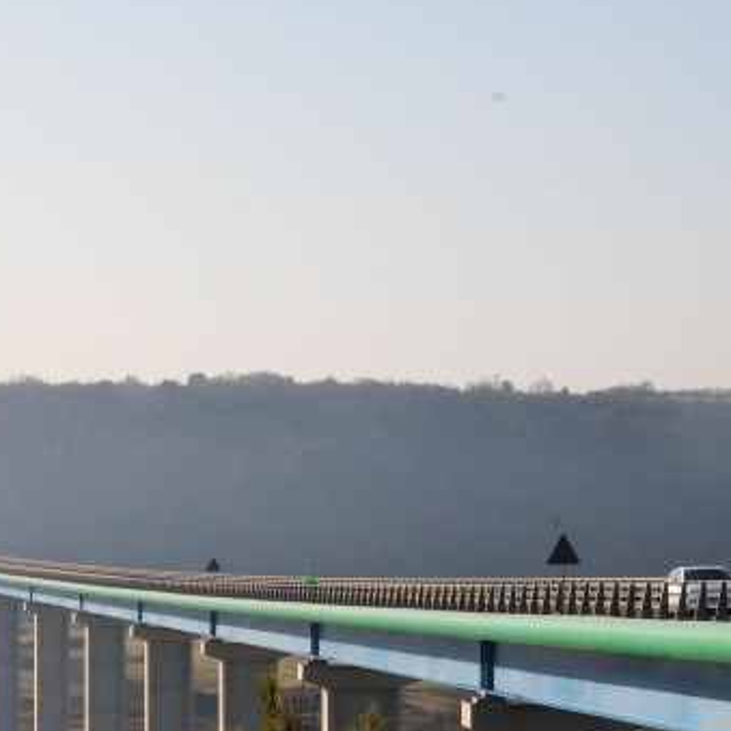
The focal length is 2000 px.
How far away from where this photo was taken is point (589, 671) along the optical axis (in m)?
31.0

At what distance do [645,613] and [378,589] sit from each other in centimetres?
2011

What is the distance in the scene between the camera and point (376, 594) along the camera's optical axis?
1910 inches

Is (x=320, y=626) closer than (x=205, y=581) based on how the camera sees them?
Yes

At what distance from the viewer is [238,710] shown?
216ft

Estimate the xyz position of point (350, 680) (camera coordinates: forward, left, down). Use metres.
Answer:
(51.24, 0.39, 8.11)

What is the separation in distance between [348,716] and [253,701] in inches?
639

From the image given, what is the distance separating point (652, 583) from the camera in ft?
106

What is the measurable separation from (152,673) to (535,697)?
148ft

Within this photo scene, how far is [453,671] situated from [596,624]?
10603 millimetres

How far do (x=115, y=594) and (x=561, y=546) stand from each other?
43.8 metres

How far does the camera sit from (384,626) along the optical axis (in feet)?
144

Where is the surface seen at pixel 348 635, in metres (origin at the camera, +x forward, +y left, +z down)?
(49.13, 0.43, 6.65)

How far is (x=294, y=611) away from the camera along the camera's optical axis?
174 feet

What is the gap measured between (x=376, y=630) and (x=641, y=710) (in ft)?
61.5

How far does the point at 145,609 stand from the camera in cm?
7640

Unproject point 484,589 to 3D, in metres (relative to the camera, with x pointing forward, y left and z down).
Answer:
(38.52, -2.29, 4.34)

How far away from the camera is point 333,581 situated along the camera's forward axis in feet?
216

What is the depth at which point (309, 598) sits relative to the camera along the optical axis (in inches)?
2150
